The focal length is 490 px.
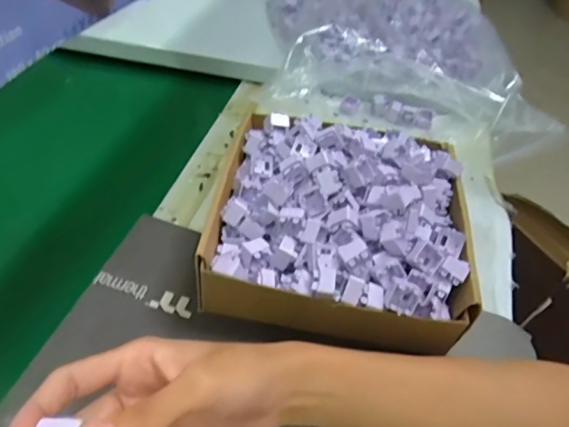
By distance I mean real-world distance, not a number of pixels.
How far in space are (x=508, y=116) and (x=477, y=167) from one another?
0.243ft

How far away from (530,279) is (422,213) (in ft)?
2.322

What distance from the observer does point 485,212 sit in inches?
19.70

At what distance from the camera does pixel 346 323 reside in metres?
0.357

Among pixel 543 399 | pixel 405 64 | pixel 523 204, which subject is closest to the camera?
pixel 543 399

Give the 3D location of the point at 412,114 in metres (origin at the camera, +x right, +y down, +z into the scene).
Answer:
(0.164, -0.127, 0.619)

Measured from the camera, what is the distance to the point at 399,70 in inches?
22.31

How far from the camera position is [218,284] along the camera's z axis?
346mm

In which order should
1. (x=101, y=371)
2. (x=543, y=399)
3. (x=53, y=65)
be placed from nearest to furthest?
(x=101, y=371) < (x=543, y=399) < (x=53, y=65)

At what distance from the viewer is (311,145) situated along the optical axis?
420 mm

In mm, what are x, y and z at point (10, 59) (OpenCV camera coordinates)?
(-113, -63, 202)

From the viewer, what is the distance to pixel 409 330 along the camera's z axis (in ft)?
1.154

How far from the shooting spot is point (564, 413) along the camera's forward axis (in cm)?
29.7

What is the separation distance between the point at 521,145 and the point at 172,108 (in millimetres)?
472

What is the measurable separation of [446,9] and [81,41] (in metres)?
0.516

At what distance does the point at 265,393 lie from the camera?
26.5 cm

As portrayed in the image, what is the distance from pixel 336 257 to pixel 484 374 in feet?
0.401

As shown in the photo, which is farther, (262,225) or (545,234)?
(545,234)

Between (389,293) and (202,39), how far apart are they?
920 millimetres

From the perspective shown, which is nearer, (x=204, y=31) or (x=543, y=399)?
(x=543, y=399)

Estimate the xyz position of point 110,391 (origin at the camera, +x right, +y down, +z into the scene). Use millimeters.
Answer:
(-94, 96, 264)

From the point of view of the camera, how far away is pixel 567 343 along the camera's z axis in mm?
1071

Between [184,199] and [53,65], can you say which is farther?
[53,65]
